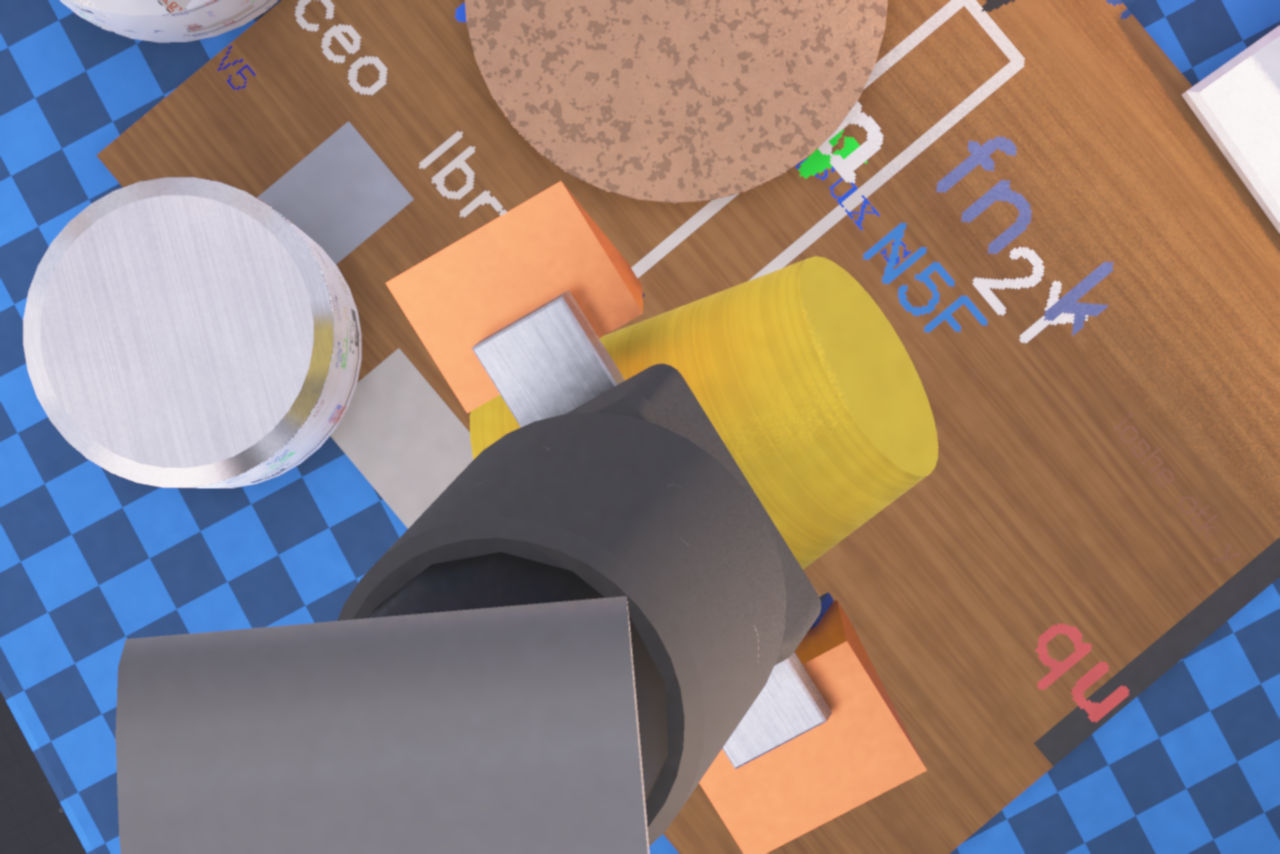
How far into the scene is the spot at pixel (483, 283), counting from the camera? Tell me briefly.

Close to 106.8 cm.

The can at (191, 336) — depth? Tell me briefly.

Roughly 112.2 cm.

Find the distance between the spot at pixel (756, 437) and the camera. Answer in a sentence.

I'd estimate 108.9 cm.

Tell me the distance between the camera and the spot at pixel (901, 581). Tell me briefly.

Close to 124.3 cm.

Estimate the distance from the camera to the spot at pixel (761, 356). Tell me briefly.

Depth: 109.0 cm.

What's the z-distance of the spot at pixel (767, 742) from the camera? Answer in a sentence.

It's roughly 107.5 cm from the lens.

